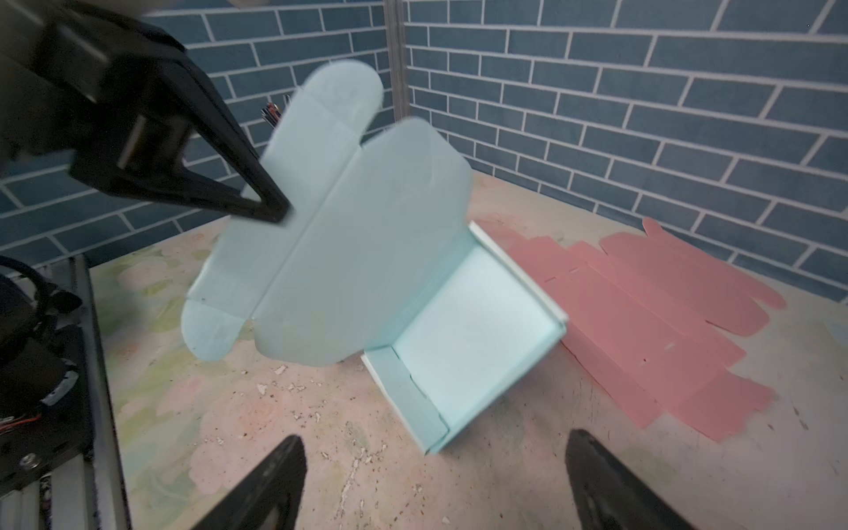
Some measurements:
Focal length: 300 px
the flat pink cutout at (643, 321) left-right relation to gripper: Right
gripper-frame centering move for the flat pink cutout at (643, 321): Right by 27.0 cm / down by 12.8 cm
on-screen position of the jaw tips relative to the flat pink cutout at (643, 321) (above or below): Below
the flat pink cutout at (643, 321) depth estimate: 37.7 cm
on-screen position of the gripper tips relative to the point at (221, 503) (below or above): Above
